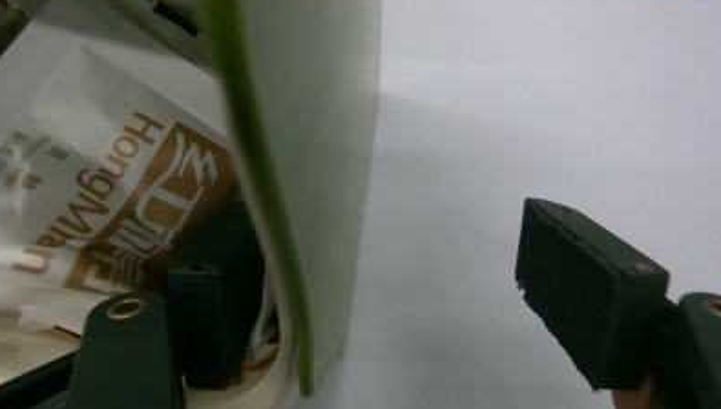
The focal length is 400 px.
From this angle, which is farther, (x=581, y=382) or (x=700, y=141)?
(x=700, y=141)

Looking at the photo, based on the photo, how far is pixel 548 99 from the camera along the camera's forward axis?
0.19 meters

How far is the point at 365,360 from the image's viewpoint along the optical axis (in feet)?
0.42

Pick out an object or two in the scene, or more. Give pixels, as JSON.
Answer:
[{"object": "packet", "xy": [115, 181]}, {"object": "box wall", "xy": [316, 165]}]

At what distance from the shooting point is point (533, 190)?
163 millimetres

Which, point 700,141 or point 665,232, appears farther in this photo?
point 700,141

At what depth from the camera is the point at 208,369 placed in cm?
6.5

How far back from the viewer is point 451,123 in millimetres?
185

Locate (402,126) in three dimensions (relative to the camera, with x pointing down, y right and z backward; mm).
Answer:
(-36, 20, -184)

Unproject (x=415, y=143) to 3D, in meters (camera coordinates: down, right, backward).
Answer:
(-0.028, 0.025, -0.179)

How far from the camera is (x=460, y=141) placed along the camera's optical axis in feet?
0.59

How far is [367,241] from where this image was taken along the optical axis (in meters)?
0.15

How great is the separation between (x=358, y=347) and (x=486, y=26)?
0.19m

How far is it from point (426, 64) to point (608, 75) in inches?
3.72

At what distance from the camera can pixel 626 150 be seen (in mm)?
175

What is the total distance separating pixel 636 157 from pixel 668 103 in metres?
0.05

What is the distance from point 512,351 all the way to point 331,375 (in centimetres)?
5.9

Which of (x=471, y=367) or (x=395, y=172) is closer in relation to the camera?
(x=471, y=367)
